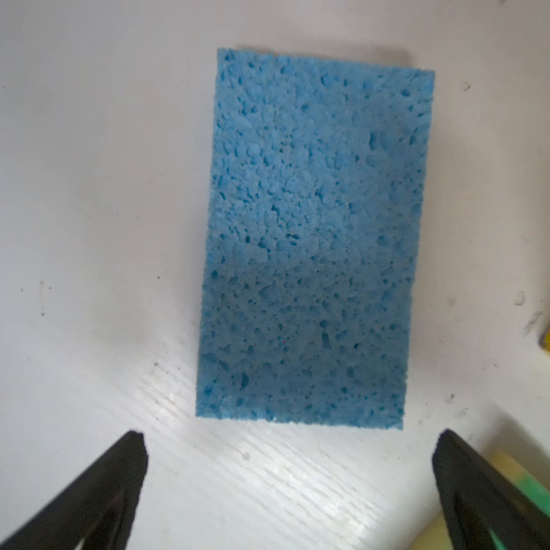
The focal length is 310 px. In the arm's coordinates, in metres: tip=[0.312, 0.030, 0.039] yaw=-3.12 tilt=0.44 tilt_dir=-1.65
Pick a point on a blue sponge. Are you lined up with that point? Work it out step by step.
Blue sponge: at (321, 129)
Where the gripper would land: (283, 425)
Error right in the image ≈ 0.013 m
Error up in the image ≈ 0.095 m
Image right, in the arm's axes = (cos(yaw), sin(yaw)) = (cos(-3.12), sin(-3.12)) = (-1.000, -0.022)
Image up, in the arm's axes = (-sin(yaw), cos(yaw)) = (0.022, -1.000)
Move = error right × image right + error up × image up = 0.013 × (-1.000, -0.022) + 0.095 × (0.022, -1.000) = (-0.011, -0.095) m
Target = tip + move = (0.312, 0.030) + (-0.011, -0.095) = (0.301, -0.065) m
Distance to move = √((-0.011)² + (-0.095)²) = 0.096 m
Lined up (within 0.02 m)? 0.096 ≥ 0.02, so no
